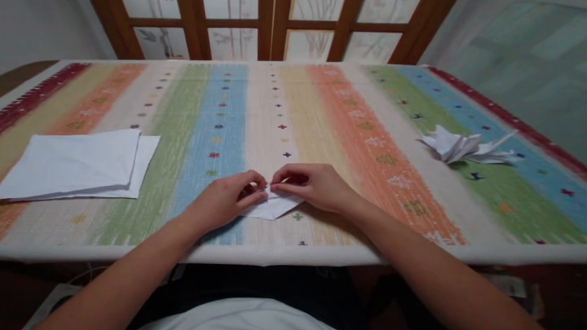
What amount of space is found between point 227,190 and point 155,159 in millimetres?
223

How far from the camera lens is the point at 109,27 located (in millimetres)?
1787

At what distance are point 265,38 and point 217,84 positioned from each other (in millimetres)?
1748

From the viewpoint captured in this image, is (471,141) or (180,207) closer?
(180,207)

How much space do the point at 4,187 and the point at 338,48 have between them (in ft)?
8.03

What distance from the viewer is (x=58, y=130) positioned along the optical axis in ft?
1.61

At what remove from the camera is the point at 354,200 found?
1.226ft

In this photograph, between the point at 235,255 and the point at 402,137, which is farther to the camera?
the point at 402,137

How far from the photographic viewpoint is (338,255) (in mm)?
374

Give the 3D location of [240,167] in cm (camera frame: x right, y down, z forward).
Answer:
(-10.3, 0.7, 47.3)

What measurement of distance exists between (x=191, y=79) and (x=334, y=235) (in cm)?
71.3

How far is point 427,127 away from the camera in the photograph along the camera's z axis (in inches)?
25.86

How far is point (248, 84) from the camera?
753 mm

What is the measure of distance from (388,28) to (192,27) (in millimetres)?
1531

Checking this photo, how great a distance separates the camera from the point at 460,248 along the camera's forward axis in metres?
0.41

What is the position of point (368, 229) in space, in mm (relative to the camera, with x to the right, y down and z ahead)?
(101, 118, 372)

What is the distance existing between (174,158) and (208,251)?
24.6 cm

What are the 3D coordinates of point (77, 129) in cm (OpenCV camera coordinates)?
(-48.6, -10.6, 50.0)

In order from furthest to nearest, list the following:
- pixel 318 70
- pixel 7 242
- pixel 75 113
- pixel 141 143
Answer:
pixel 318 70 → pixel 75 113 → pixel 141 143 → pixel 7 242

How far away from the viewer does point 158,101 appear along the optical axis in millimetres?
623

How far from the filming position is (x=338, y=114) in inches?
26.34

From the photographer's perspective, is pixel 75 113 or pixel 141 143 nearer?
pixel 141 143

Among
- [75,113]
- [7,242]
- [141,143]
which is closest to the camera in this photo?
[7,242]
